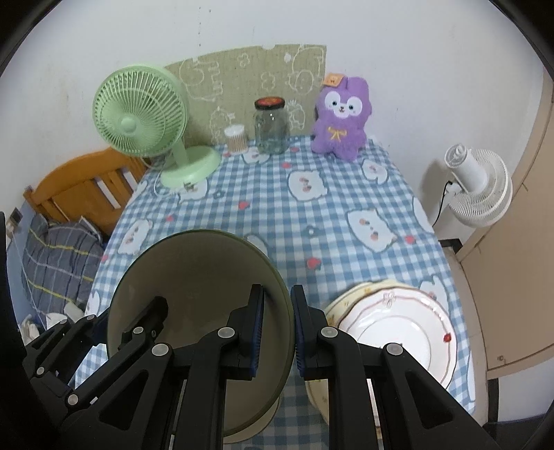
distant one of point [126, 249], point [195, 136]: Point [195, 136].
foreground pick, point [423, 214] vs point [246, 128]: Point [423, 214].
camera proximity point [340, 117] vs point [355, 230]: Point [355, 230].
camera range to point [328, 242]: 351 mm.
real distance point [355, 230] to point [246, 128]: 411 mm.
measured distance point [340, 117] to point [423, 214]: 284 mm.
